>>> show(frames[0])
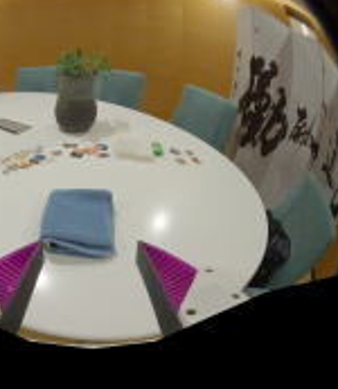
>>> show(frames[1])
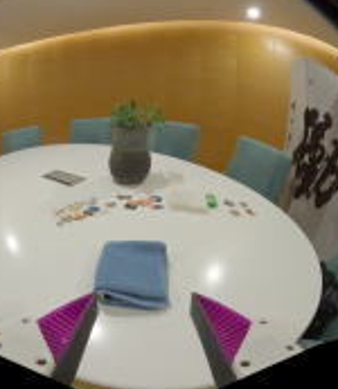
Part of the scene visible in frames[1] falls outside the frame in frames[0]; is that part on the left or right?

left

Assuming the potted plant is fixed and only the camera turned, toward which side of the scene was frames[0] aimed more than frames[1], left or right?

right

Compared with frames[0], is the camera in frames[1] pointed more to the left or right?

left

